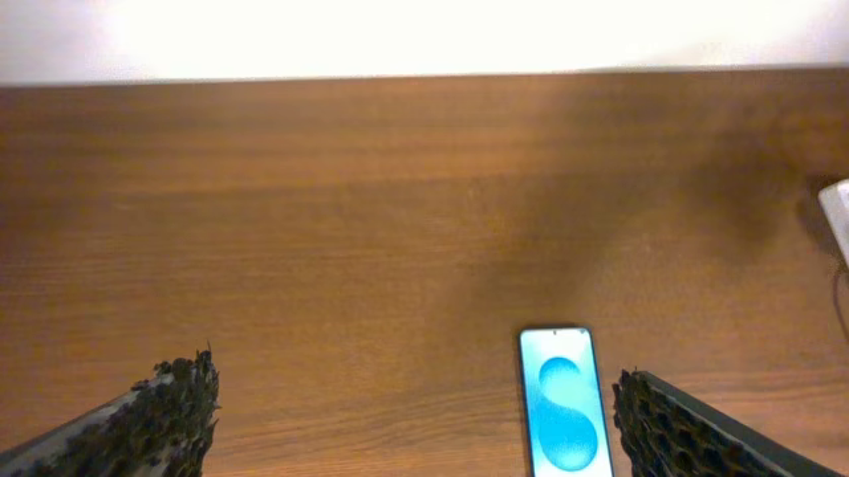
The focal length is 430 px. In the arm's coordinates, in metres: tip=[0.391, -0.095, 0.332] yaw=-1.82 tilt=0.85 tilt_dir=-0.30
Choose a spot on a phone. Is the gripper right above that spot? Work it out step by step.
Phone: at (564, 410)
Spot straight below the gripper: (401, 410)
Gap right in the image ≈ 0.156 m
Gap up in the image ≈ 0.003 m
Image right, in the arm's axes = (cos(yaw), sin(yaw)) = (cos(-1.82), sin(-1.82)) = (-0.247, -0.969)
Image up, in the arm's axes = (-sin(yaw), cos(yaw)) = (0.969, -0.247)
Move = gap right × image right + gap up × image up = 0.156 × (-0.247, -0.969) + 0.003 × (0.969, -0.247) = (-0.036, -0.152) m
Target = tip + move = (0.391, -0.095) + (-0.036, -0.152) = (0.355, -0.247) m
Distance to move = √((-0.036)² + (-0.152)²) = 0.156 m
Lined up (within 0.02 m)? 0.156 ≥ 0.02, so no
